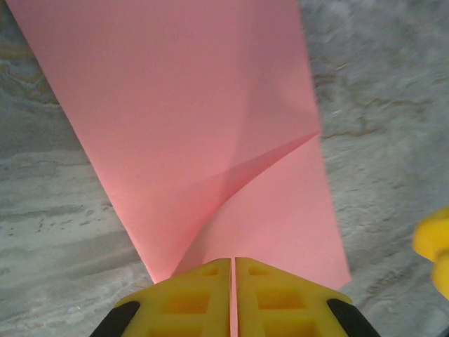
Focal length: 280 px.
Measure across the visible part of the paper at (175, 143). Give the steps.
Actual size ≈ 10.2 cm
Endpoints: (90, 160), (318, 116)
Apparent size = √((318 − 90)² + (160 − 116)²) = 232 px
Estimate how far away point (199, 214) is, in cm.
11.5
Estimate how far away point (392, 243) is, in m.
0.180
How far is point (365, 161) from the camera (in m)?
0.156
